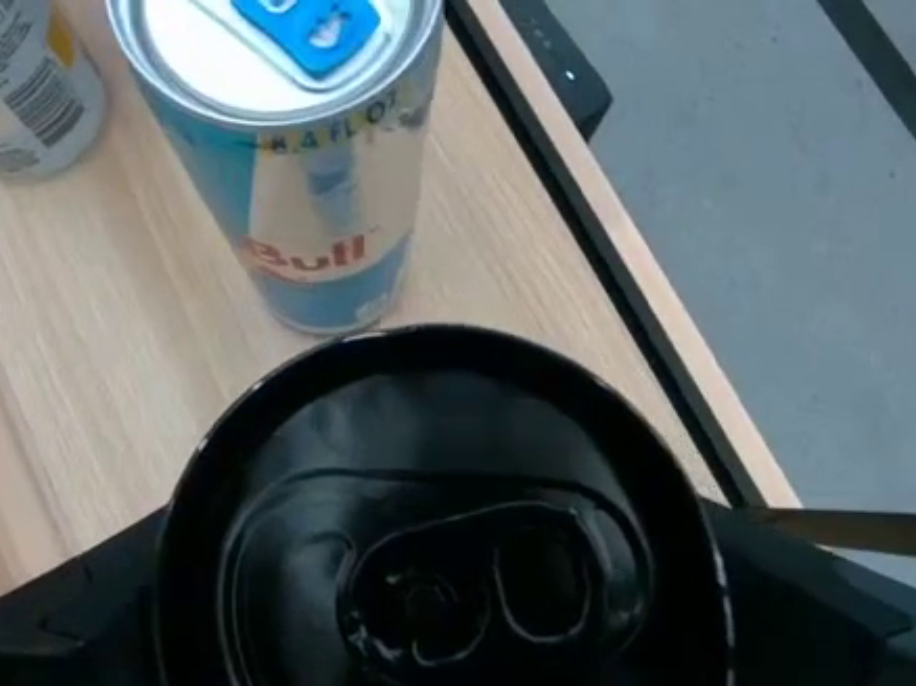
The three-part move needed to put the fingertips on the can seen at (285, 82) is 2.4cm to the left, 6.2cm up and 1.7cm forward.
